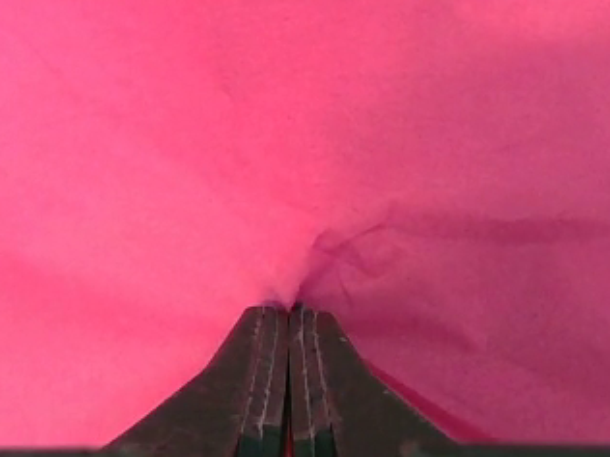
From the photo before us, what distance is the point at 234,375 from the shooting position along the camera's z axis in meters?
0.103

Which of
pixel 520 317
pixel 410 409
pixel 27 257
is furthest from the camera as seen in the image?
pixel 27 257

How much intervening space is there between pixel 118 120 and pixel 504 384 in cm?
9.1

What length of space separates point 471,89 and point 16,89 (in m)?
0.094

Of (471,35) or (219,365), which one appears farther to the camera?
(471,35)

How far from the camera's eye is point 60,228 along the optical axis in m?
0.159

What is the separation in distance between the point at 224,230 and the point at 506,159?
0.055 m

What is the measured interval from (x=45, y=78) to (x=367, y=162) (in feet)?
0.231

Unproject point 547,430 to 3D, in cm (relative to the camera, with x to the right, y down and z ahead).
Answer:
(4.6, 3.8, 14.4)

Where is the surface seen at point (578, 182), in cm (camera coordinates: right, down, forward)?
(5.1, -0.9, 14.3)

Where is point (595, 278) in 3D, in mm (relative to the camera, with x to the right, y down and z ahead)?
(54, 9, 142)

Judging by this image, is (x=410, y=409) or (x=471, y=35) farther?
(x=471, y=35)

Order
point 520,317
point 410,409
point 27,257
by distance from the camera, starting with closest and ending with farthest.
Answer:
point 410,409, point 520,317, point 27,257

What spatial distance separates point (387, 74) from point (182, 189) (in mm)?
45

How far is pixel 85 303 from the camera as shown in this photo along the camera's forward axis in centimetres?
15.7

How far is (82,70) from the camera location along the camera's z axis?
0.156 metres

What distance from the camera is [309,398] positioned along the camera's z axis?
0.096m

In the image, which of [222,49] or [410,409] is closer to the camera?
[410,409]

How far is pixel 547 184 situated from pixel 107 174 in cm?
8.6

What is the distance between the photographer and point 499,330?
142 mm

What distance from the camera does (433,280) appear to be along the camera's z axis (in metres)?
0.141

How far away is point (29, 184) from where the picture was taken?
161mm

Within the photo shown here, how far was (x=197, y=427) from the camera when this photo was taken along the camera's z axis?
8.5cm
